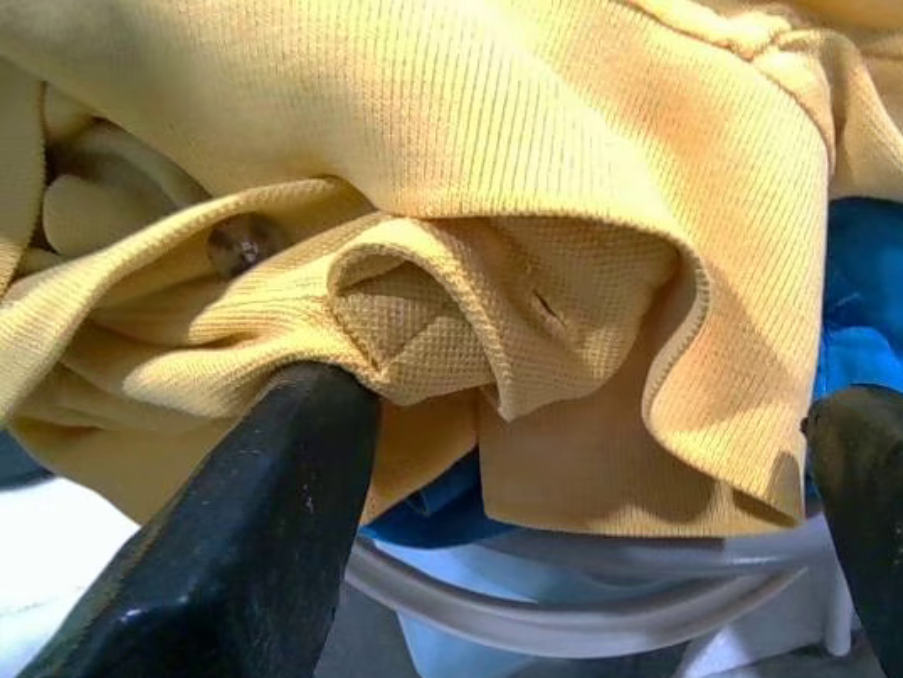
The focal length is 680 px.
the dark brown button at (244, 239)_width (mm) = 11
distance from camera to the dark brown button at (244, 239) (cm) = 10.0
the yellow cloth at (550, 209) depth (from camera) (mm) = 83
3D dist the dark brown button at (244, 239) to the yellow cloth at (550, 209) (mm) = 48
